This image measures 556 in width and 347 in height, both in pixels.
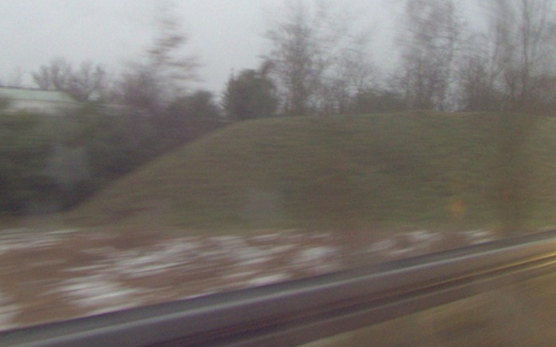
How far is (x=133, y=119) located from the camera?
30055 millimetres

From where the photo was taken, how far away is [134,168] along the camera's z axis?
28040mm

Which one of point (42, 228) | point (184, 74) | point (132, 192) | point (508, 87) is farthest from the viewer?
point (184, 74)

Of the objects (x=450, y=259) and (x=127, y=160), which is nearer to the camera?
(x=450, y=259)

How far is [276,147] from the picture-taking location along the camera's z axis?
24.6 m

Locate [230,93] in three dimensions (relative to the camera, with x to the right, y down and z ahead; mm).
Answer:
(-2964, -4671, 38664)

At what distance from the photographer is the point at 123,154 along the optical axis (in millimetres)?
27802

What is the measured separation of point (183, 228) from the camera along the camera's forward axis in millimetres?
19435

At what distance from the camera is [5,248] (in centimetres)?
1463

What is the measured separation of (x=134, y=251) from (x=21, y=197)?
401 inches

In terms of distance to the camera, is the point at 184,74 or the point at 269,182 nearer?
the point at 269,182

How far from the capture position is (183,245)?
15.7 metres

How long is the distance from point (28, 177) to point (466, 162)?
16.8 meters

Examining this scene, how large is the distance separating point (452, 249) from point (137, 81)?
2075 centimetres

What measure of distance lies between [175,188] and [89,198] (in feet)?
11.9

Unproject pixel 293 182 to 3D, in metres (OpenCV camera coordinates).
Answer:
(0.47, 0.32, 23.00)

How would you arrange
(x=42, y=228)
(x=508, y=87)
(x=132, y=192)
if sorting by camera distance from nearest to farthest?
(x=508, y=87)
(x=42, y=228)
(x=132, y=192)

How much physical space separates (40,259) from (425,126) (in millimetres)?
17177

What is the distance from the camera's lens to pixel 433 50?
38.5 meters

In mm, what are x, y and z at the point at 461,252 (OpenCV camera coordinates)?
(3674, 1530, 13842)

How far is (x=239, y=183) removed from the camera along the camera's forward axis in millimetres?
22735

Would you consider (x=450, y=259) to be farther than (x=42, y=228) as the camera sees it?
No

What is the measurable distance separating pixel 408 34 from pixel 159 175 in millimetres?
19082
